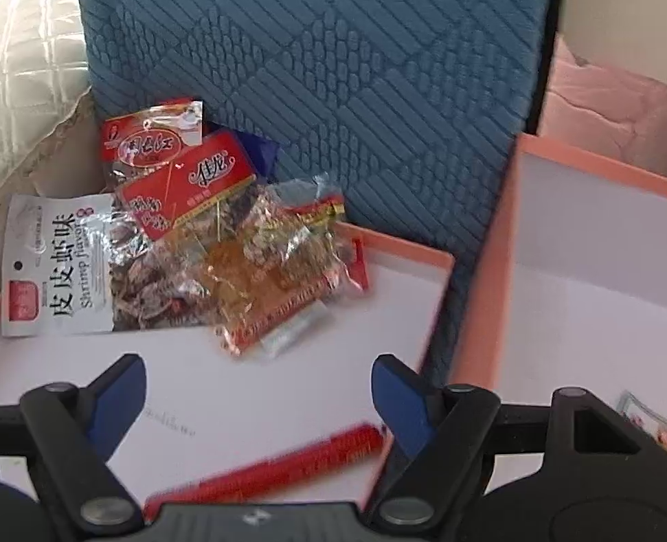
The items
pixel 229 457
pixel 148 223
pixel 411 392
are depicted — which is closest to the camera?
pixel 411 392

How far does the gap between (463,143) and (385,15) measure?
0.096m

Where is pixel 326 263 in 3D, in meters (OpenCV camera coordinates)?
(-0.005, -0.005, 0.353)

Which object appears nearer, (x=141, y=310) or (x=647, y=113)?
(x=141, y=310)

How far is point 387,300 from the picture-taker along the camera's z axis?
1.143 ft

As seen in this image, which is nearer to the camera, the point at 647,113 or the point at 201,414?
the point at 201,414

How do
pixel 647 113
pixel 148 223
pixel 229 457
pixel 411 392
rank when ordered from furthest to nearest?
pixel 647 113, pixel 148 223, pixel 229 457, pixel 411 392

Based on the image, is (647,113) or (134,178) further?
(647,113)

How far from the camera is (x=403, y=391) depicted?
0.107m

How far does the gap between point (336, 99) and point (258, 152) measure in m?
0.078

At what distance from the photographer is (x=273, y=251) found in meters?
0.351

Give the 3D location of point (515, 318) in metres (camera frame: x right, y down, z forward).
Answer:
(0.127, 0.033, 0.337)

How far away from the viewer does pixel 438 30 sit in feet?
0.914

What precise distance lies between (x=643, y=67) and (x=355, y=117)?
0.721 ft

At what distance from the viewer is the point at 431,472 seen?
6.9 centimetres

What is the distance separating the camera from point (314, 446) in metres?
0.278

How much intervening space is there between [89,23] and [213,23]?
0.109m

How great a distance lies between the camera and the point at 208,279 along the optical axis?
0.341 meters

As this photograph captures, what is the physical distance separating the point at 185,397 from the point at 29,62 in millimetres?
301

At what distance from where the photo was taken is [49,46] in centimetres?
35.6

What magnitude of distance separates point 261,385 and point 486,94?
0.228 m

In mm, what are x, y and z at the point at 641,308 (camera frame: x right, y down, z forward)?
(240, 31, 342)

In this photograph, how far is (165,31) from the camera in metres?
0.334
